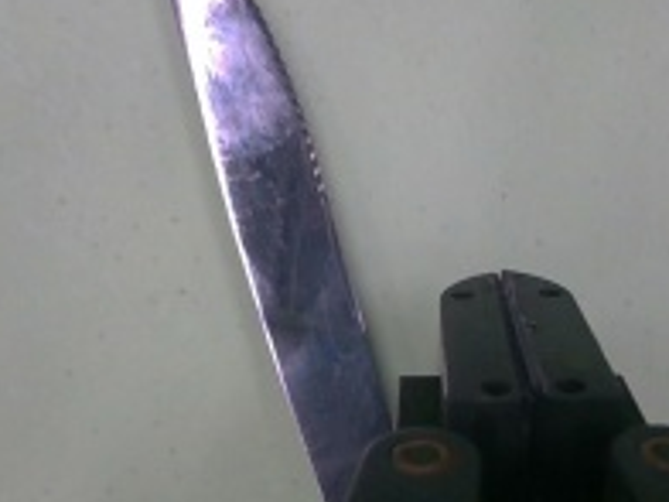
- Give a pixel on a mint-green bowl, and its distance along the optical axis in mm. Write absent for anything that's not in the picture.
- absent
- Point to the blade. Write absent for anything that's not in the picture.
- x=267, y=182
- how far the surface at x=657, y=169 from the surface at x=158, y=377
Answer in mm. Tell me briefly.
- 95 mm
